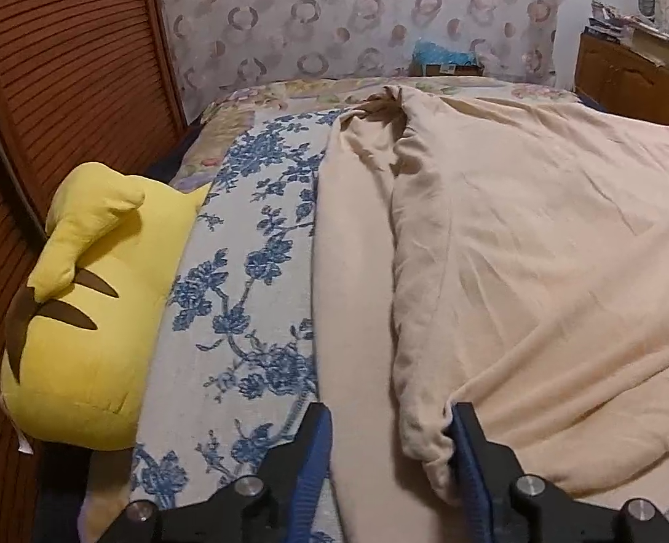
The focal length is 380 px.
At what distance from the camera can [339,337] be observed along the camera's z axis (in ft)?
0.51

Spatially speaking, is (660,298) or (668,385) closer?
(668,385)

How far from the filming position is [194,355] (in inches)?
6.19

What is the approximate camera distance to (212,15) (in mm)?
1578

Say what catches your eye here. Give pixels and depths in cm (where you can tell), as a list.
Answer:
- louvred wooden door (58, 63)
- yellow plush toy (95, 309): 34.3 cm

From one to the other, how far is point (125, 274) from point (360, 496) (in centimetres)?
40.0

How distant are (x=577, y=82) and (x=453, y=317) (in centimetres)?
248.9

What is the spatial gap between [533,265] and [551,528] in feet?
0.43

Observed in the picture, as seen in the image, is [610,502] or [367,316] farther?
[367,316]

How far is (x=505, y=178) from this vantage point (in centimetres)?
20.8

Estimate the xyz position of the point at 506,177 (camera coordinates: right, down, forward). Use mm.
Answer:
(102, -60, 208)

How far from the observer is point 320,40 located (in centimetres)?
173.5

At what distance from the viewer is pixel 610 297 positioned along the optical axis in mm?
140

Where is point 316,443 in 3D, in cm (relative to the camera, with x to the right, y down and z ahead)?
(-0.6, 4.7, 9.6)

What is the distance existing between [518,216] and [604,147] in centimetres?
16.3

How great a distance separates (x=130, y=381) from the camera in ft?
1.09

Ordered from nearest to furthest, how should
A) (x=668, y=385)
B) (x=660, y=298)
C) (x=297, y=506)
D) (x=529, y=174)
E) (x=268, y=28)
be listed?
(x=297, y=506)
(x=668, y=385)
(x=660, y=298)
(x=529, y=174)
(x=268, y=28)

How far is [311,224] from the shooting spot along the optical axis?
0.703ft
